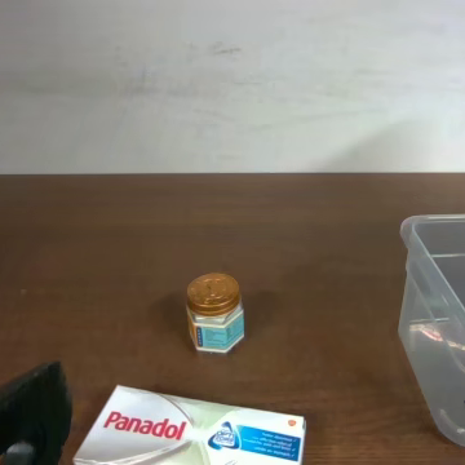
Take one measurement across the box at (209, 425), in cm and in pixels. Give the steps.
Actual size: about 12.2 cm
Edges: (93, 425), (304, 425)
Size in the image = 304 - 93 = 211 px
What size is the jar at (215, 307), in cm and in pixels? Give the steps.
Actual size: about 6.0 cm
Edges: (215, 273), (215, 351)
Size in the image = 351 - 273 = 78 px
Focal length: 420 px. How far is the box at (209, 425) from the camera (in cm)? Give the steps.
Distance = focal length * actual size / size in the image = 420 * 12.2 / 211 = 24.3 cm
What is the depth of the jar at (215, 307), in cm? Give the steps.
Distance = focal length * actual size / size in the image = 420 * 6.0 / 78 = 32.3 cm
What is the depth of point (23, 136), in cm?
59.4
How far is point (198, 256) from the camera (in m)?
0.437
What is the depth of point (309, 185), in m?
0.595
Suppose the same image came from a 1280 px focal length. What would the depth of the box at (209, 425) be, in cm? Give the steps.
Distance = focal length * actual size / size in the image = 1280 * 12.2 / 211 = 74.0 cm
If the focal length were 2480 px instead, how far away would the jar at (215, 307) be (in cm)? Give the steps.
Distance = focal length * actual size / size in the image = 2480 * 6.0 / 78 = 190.8 cm
